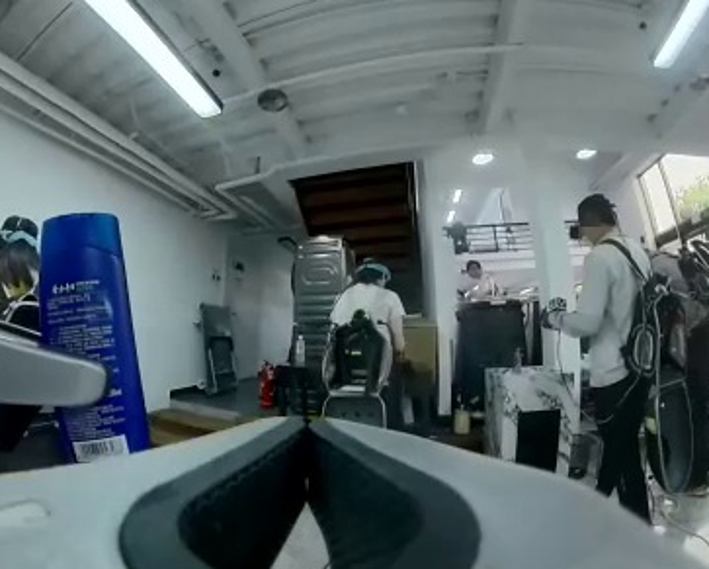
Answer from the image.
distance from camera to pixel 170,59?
1202 millimetres
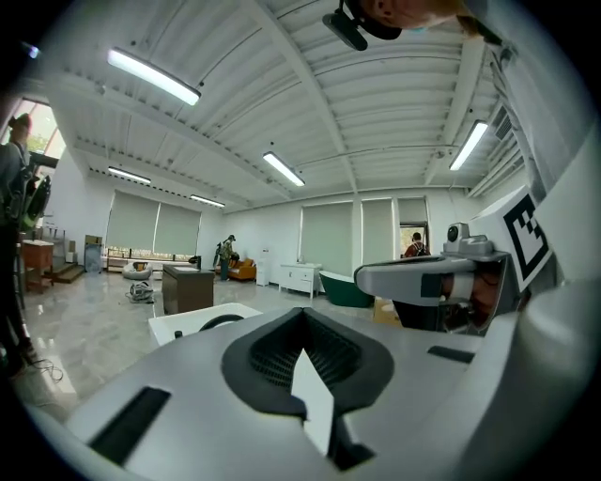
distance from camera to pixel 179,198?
3892 millimetres
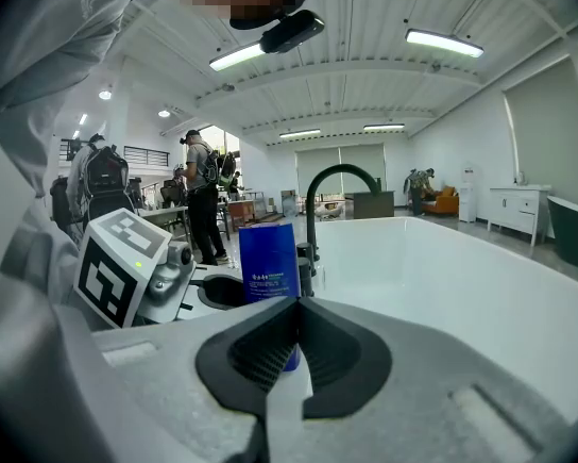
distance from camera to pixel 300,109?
3205 millimetres
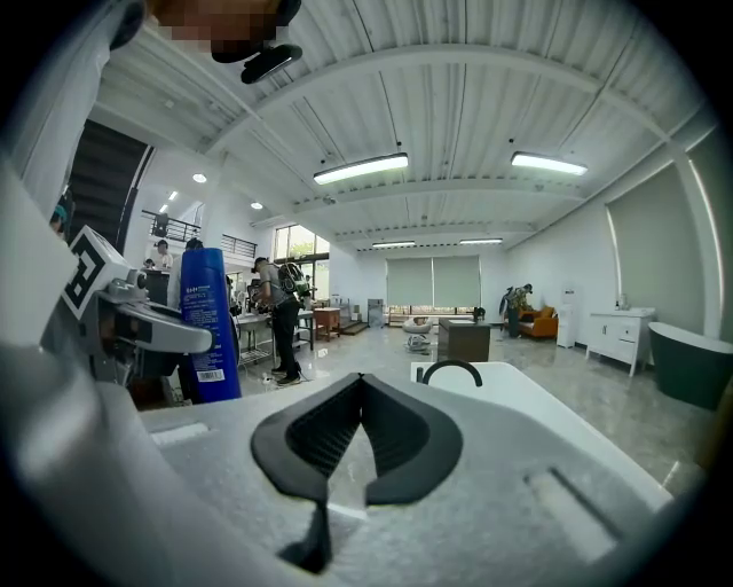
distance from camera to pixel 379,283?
5124 millimetres
